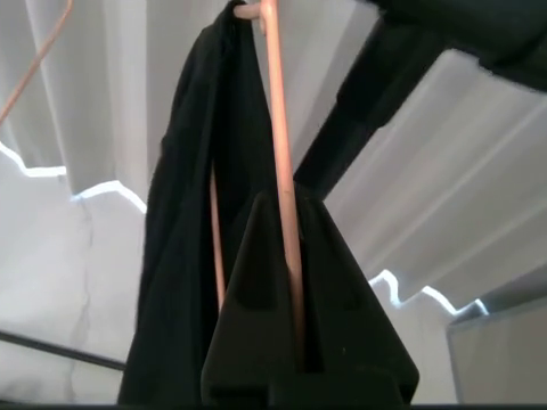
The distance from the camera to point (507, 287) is 1192 mm.
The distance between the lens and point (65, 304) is 1002 mm.
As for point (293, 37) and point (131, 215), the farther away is point (131, 215).
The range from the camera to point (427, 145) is 840 mm.
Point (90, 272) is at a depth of 1068 mm.
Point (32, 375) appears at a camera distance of 892 mm.
